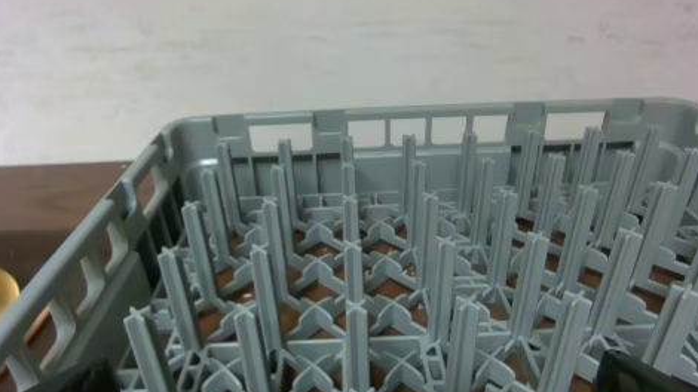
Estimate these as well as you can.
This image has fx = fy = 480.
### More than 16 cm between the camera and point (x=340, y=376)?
yep

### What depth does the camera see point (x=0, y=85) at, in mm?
about 582 mm

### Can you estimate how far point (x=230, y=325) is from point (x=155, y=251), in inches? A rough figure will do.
about 4 in

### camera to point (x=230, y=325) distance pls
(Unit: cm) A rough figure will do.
about 32 cm

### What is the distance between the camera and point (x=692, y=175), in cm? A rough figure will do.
about 42 cm

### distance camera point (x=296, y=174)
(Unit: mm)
about 484 mm

